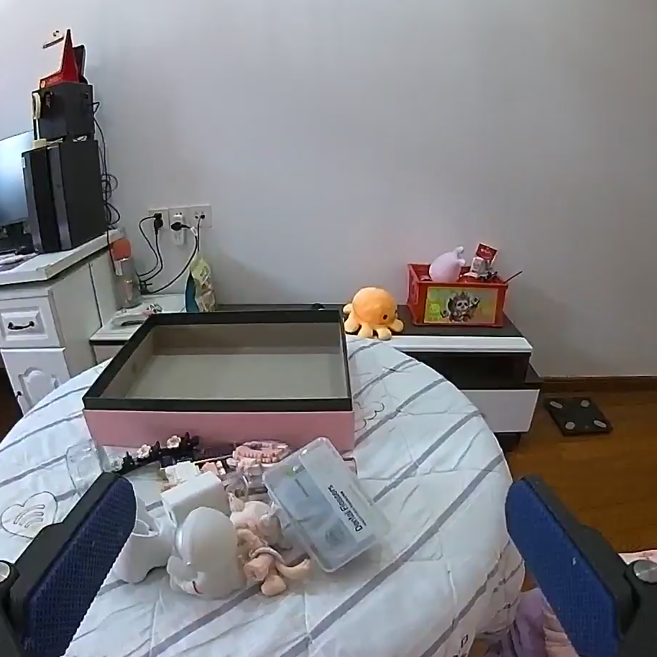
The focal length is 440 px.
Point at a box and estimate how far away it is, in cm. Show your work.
Position in the image: (219, 374)
Opposite edges: (95, 380), (349, 380)
Apparent size = 349 - 95 = 254 px
True size ~ 30.4 cm
Depth = focal length * true size / apparent size = 440 * 30.4 / 254 = 52.7 cm
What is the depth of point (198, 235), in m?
1.577
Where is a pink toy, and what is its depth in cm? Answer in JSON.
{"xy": [447, 267], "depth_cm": 143.1}
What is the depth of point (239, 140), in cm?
142.6
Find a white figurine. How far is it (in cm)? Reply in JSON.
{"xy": [203, 566], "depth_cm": 26.1}
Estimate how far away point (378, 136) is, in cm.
140.7
